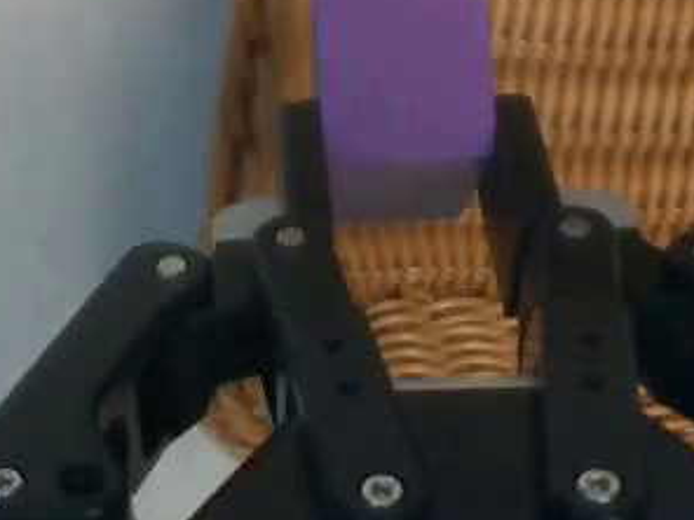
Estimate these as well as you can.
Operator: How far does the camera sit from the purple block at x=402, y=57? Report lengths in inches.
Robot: The purple block at x=402, y=57 sits about 9 inches away.
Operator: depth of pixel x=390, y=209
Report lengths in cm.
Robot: Somewhere near 23 centimetres.
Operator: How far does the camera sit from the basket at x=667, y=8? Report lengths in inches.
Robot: I'd estimate 16 inches.
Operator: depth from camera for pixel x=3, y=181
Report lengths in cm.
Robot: Roughly 40 centimetres.
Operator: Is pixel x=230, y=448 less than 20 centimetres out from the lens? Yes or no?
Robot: no
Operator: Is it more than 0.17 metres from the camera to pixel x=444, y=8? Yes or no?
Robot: yes
